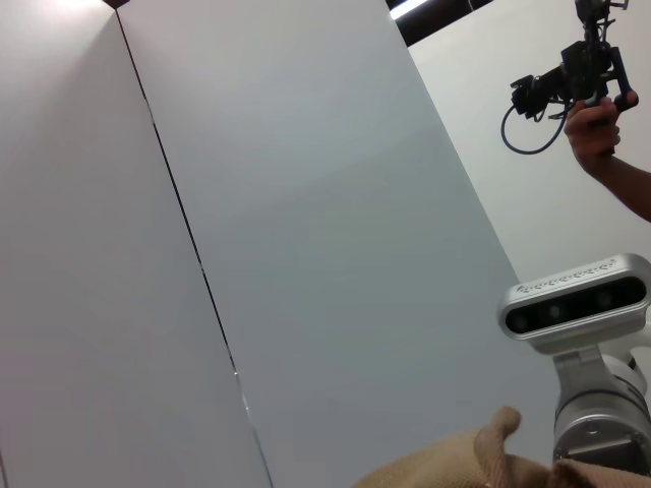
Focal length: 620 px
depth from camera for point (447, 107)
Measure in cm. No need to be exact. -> 241
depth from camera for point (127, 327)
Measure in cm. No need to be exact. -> 75
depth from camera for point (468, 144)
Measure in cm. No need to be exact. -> 235
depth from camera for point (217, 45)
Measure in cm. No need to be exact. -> 101
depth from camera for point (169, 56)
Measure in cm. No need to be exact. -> 104
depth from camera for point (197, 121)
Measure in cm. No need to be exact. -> 101
